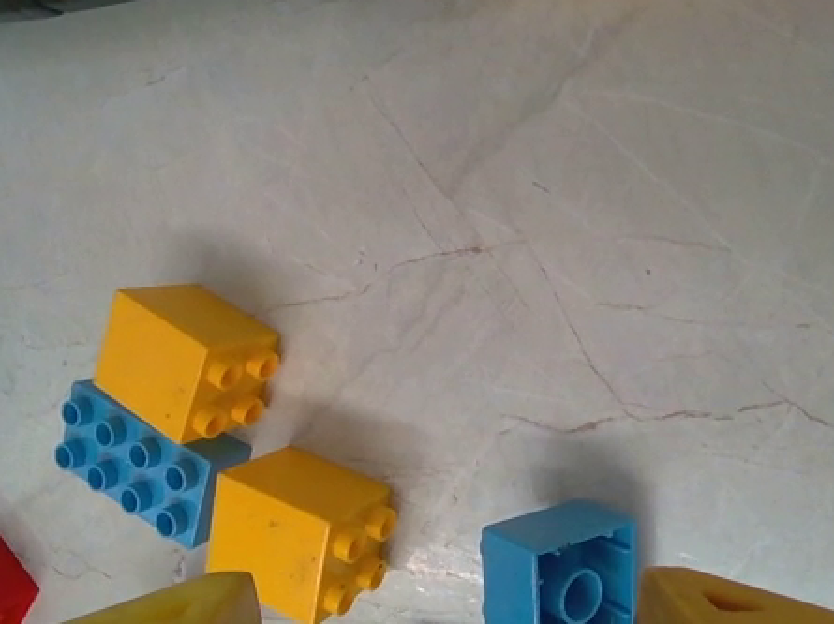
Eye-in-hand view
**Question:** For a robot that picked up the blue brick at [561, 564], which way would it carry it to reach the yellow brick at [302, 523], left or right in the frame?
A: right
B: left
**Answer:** B

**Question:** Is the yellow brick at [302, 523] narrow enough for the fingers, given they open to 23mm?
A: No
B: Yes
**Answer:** A

